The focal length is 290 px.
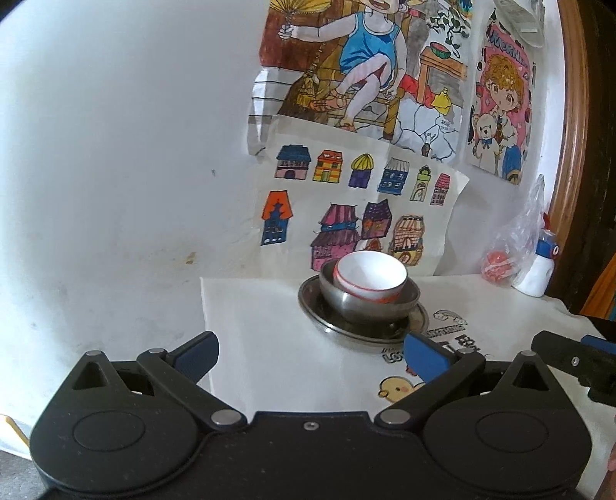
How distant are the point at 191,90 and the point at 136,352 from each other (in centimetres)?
42.0

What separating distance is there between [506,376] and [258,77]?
15.53 inches

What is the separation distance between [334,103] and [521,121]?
514 millimetres

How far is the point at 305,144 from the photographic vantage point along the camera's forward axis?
0.379 meters

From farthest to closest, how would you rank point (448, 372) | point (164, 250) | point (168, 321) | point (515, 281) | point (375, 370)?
point (515, 281) > point (168, 321) > point (164, 250) > point (375, 370) > point (448, 372)

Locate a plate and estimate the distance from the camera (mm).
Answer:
[362,332], 305 mm

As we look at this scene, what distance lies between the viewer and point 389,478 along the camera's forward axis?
0.040 meters

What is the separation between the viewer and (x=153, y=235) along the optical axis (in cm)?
35.7

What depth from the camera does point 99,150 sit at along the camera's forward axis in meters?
0.280

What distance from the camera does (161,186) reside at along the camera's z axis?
1.099 ft

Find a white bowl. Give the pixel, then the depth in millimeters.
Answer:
[372,278], 352 millimeters

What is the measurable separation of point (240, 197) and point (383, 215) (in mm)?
238

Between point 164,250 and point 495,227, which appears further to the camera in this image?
point 495,227

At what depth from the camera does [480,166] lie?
1.667 feet

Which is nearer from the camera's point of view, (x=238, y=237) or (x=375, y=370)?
(x=375, y=370)

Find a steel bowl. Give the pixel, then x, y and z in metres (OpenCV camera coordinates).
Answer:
(366, 304), at (0.060, 0.042, 0.305)

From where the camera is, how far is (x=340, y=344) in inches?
12.72

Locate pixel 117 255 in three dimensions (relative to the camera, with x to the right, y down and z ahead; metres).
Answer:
(-0.277, -0.014, 0.347)

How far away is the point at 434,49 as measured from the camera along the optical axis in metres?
0.366

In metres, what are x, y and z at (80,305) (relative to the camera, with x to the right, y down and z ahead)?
(-0.368, 0.064, 0.349)
